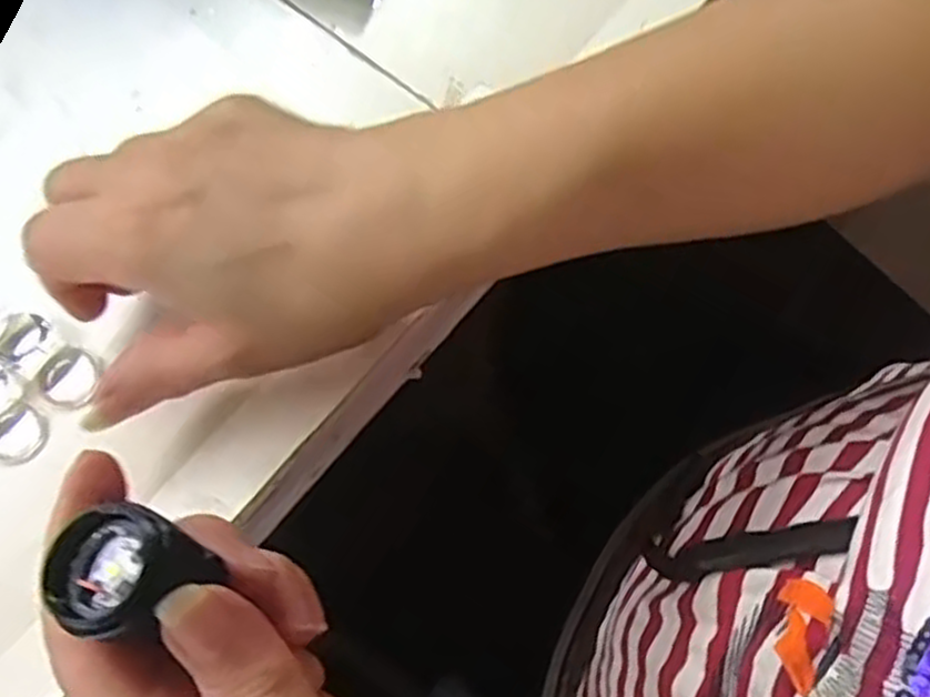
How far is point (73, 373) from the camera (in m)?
0.292
